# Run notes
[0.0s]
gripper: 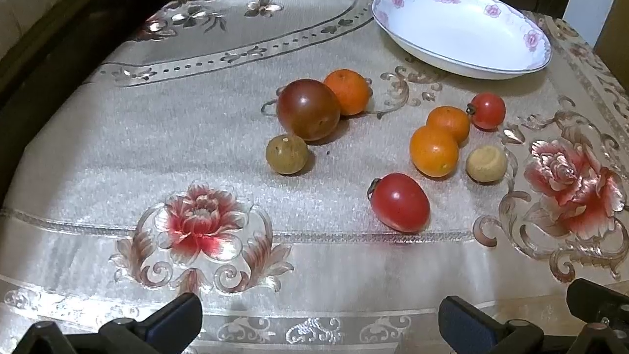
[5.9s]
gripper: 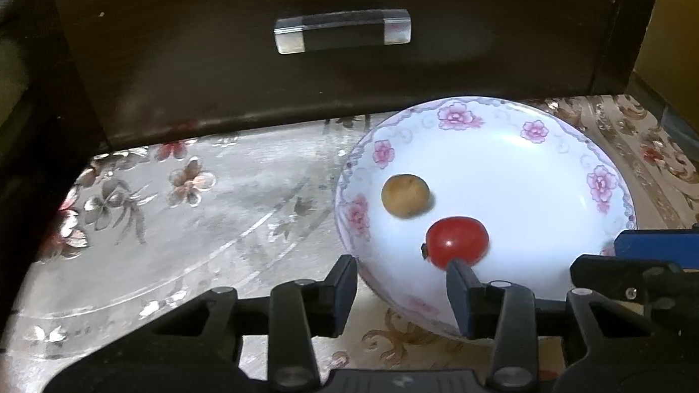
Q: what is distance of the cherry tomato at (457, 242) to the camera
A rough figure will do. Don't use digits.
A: one hundred ninety-two millimetres
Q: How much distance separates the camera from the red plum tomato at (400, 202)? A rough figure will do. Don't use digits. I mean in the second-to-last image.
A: one hundred ninety-three millimetres
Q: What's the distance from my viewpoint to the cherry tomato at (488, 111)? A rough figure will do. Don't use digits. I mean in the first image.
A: two hundred forty-three millimetres
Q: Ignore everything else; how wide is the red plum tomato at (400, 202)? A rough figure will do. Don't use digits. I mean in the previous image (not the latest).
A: thirty millimetres
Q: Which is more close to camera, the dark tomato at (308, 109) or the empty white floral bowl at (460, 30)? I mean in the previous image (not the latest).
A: the dark tomato
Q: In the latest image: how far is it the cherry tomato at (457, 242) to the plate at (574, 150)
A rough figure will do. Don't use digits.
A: one hundred seventeen millimetres
